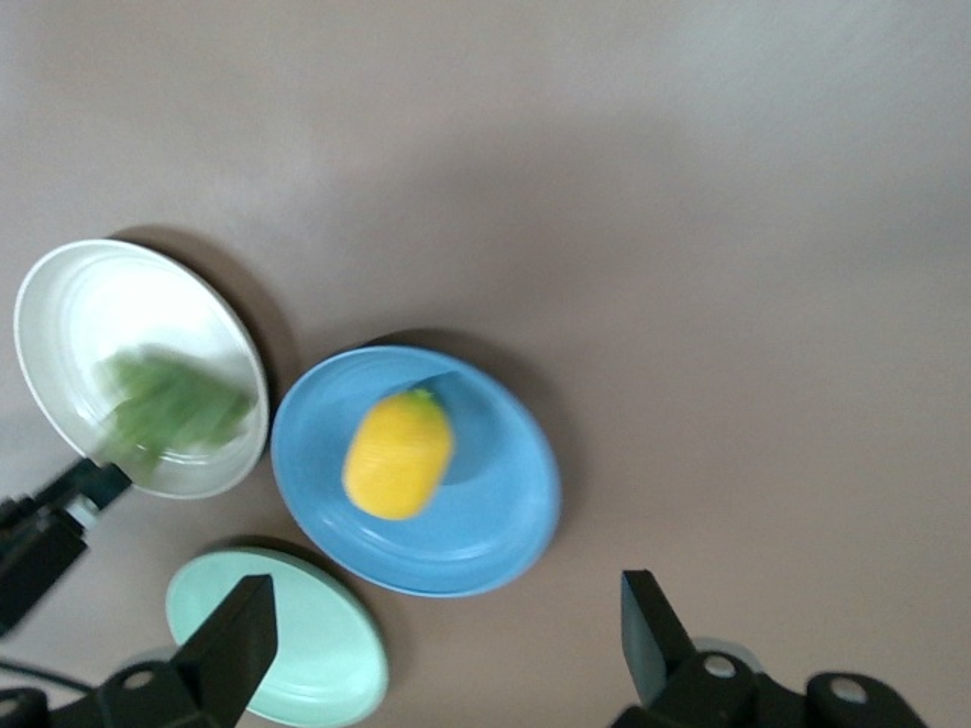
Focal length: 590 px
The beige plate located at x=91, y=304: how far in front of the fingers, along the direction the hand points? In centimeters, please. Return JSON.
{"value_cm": 27.1}

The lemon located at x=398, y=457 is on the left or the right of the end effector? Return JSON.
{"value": "left"}

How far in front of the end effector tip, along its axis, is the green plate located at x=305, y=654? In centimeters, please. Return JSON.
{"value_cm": 32.7}

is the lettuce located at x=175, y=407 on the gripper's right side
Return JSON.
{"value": false}

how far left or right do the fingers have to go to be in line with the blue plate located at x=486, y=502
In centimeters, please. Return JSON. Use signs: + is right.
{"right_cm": 1.1}

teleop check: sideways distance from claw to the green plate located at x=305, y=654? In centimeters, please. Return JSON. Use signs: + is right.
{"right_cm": -14.8}

